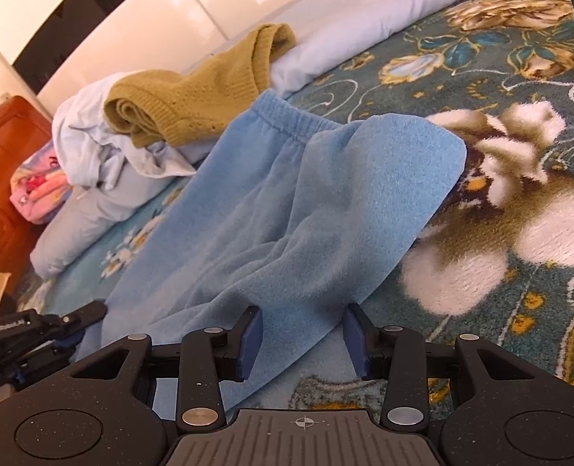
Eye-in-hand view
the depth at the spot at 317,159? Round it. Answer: 7 inches.
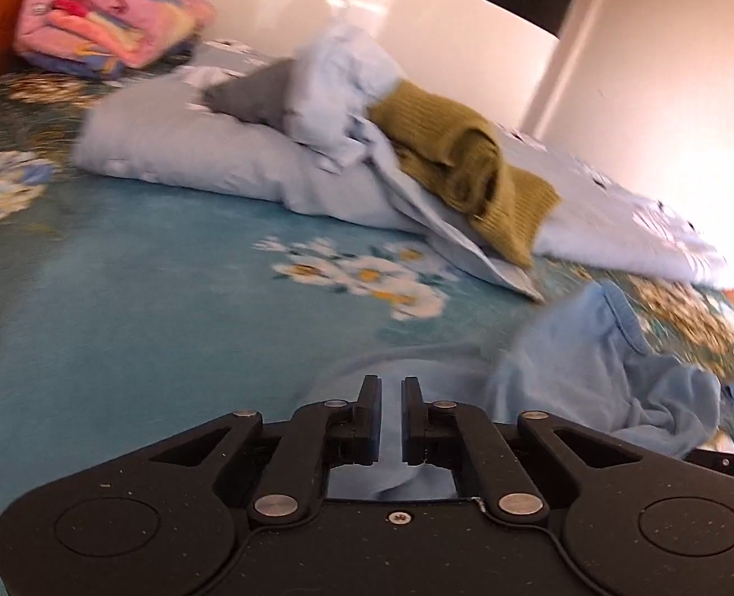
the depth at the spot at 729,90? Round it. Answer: 61 inches.
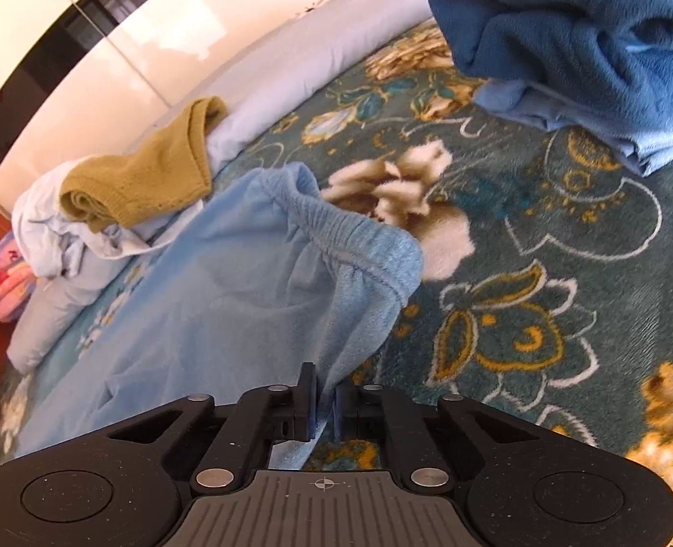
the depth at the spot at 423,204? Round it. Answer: 9 inches.
